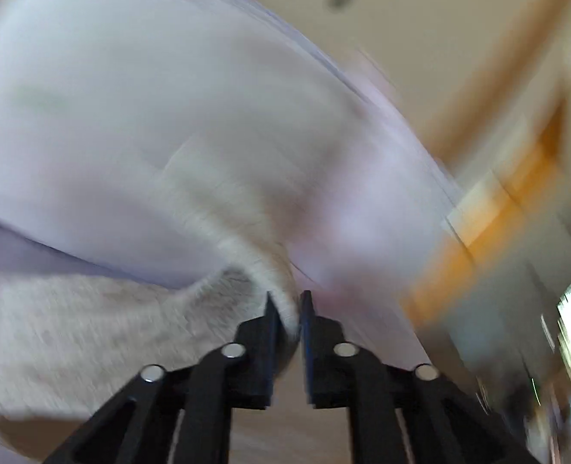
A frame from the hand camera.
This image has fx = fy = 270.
Prompt: Along the viewing direction, how far away is the pillow at (120, 105), in centimeters? No need to be exact. Return JSON.
Response: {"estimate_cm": 16}

Prompt: Along the viewing direction, how far away is the spot at (170, 102), in centimeters? No need to be exact. Return JSON.
Response: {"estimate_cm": 18}

Prompt: Along the viewing direction, how far away is the spot at (371, 303), in centimeters? No need to be exact. Return JSON.
Response: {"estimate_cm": 52}

Prompt: Along the viewing direction, how far away is the spot at (332, 224), in centimeters? No need to be exact. Return JSON.
Response: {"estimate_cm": 39}

Prompt: Along the viewing direction, how far away is the spot at (475, 322), in centimeters? No need to be exact. Return JSON.
Response: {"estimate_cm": 136}

